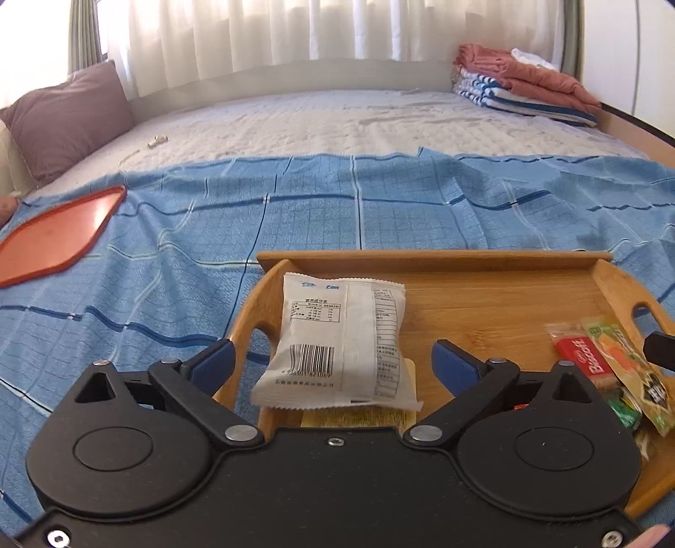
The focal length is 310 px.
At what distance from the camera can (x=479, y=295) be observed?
0.795 feet

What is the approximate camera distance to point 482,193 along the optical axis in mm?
382

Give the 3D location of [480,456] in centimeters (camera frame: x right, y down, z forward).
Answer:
(2.8, 3.7, 4.9)

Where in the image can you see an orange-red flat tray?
[55,240]

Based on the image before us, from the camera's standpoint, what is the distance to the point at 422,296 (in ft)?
0.80

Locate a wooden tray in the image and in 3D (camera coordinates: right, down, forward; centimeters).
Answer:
(485, 295), at (12.4, 2.5, 24.1)

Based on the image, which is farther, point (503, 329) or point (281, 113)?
point (281, 113)

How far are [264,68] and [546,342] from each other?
139.0 cm

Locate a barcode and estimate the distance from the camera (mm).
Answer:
(311, 360), 168 mm

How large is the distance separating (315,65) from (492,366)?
1388 mm

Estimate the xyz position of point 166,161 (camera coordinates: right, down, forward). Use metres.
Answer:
(-0.384, -0.235, 0.611)

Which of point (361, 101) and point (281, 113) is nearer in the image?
point (281, 113)

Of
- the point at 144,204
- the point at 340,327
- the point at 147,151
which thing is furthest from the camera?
the point at 147,151

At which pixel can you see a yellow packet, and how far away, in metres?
(359, 417), 0.160 metres

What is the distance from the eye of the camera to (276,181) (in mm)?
409

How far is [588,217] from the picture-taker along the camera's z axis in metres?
0.33

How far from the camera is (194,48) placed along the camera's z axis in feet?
3.39

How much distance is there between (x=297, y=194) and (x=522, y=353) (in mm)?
308

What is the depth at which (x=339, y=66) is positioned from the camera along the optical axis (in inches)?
45.44

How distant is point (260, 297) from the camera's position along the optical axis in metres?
0.21

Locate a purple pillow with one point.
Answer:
(63, 122)

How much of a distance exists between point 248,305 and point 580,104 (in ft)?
4.46
